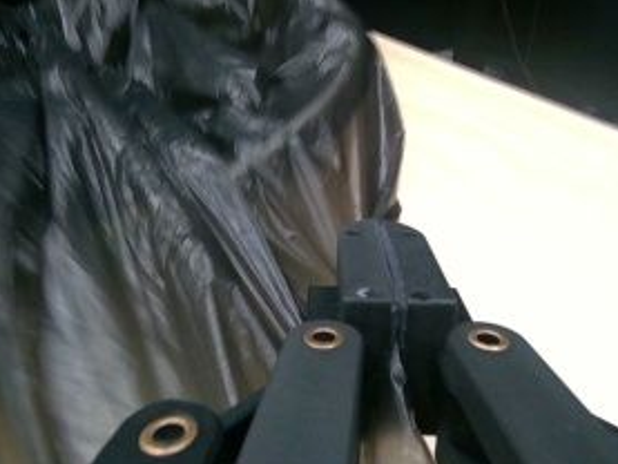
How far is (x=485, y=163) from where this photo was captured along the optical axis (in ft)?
1.389

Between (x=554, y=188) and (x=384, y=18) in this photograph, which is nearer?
(x=554, y=188)

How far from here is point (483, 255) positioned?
1.135 feet

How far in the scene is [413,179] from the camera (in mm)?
422

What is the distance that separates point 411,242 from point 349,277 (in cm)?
2.3

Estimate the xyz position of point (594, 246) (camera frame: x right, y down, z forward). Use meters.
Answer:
(0.203, 0.010, 0.337)

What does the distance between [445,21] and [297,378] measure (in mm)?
1740

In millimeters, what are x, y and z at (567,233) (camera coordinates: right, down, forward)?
(191, 1, 350)

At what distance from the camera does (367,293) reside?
8.2 centimetres

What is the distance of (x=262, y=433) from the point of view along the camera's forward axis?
0.181ft

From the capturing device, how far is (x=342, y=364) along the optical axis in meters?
0.067

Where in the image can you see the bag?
(132, 210)

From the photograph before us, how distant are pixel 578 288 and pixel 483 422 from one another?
11.75 inches

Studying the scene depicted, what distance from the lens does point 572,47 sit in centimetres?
144.6

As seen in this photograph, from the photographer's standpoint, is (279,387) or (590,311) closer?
(279,387)

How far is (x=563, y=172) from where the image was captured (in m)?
0.400

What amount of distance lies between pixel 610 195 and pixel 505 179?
3.15 inches

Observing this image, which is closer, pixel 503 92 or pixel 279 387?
pixel 279 387
